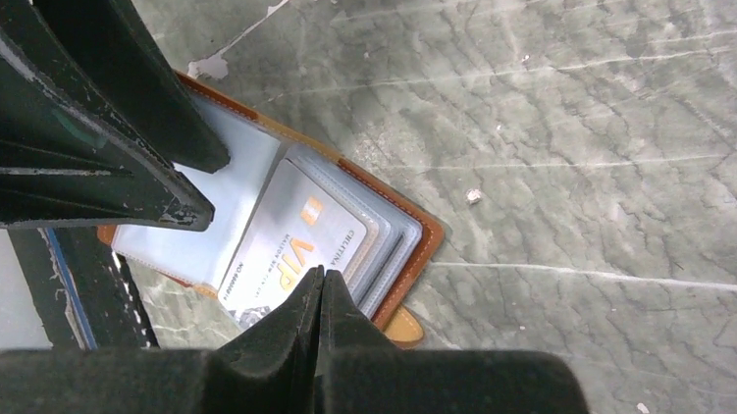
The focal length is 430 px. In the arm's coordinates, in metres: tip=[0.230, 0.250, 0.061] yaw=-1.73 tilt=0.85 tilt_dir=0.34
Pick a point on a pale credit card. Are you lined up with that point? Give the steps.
Pale credit card: pixel (305, 233)
Going straight down, the gripper lands at: (359, 261)
Gap right in the picture ≈ -0.027 m
Gap up in the picture ≈ 0.009 m
Picture right, in the arm's axes = (cos(yaw), sin(yaw)) = (cos(-1.73), sin(-1.73)) = (-0.159, -0.987)
Picture up, in the arm's axes = (-sin(yaw), cos(yaw)) = (0.987, -0.159)
Move = gap right · picture right + gap up · picture up = -0.027 · (-0.159, -0.987) + 0.009 · (0.987, -0.159) = (0.013, 0.025) m
Target = tip + move = (0.230, 0.250) + (0.013, 0.025) = (0.243, 0.275) m
Distance to move = √(0.013² + 0.025²) = 0.028 m
Lined up (within 0.02 m)? 0.028 ≥ 0.02, so no
